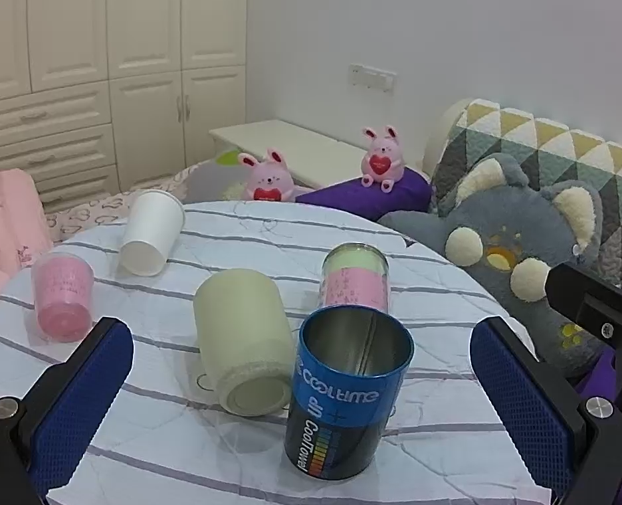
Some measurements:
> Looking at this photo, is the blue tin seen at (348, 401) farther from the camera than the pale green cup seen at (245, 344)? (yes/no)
No
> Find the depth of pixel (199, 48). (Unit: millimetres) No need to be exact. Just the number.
1882
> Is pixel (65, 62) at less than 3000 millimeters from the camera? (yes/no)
Yes
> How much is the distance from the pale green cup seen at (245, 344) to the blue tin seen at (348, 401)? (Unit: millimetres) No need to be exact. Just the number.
98
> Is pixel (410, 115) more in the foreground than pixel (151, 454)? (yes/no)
No
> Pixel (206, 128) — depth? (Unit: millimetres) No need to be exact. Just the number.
2131
